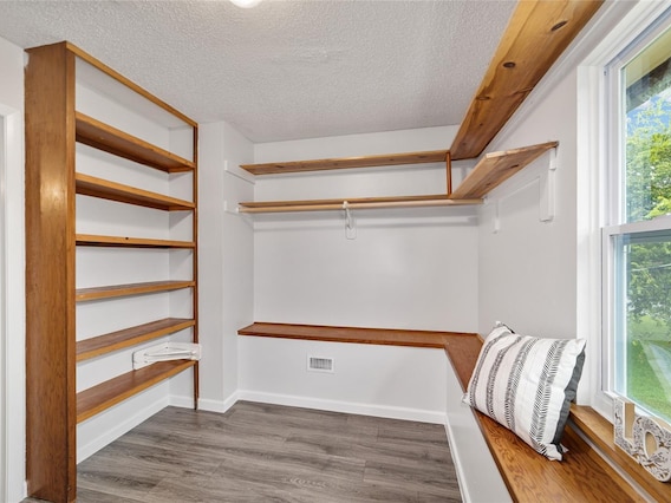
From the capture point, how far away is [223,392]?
2.56 metres

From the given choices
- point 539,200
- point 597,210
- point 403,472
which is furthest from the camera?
point 403,472

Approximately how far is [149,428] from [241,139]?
8.29 feet

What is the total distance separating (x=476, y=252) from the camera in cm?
262

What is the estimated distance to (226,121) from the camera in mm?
2572

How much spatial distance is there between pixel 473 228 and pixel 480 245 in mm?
172

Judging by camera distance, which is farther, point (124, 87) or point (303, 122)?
point (303, 122)

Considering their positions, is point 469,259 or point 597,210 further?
point 469,259

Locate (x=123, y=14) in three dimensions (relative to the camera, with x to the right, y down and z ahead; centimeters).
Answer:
(-100, -112, 143)

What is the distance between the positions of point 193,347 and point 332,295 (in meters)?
1.28

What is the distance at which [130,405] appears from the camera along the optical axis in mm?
2336

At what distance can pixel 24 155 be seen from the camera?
1.65m

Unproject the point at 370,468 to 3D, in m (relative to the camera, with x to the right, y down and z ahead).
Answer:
(0.22, 1.36, 1.88)

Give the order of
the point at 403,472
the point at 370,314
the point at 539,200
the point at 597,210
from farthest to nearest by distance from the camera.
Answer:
the point at 370,314 > the point at 403,472 > the point at 539,200 > the point at 597,210

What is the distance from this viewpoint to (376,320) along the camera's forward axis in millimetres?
2804

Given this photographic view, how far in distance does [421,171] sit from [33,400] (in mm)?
3069

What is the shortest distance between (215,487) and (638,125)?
8.39 feet

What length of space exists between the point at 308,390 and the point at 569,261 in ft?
7.19

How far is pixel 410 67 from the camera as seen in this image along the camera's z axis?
1.81 m

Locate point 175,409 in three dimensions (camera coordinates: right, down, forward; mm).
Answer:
(-1388, 1368, 2619)

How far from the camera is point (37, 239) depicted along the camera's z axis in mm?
1643

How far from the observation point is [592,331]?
1107mm

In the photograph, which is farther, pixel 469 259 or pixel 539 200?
pixel 469 259
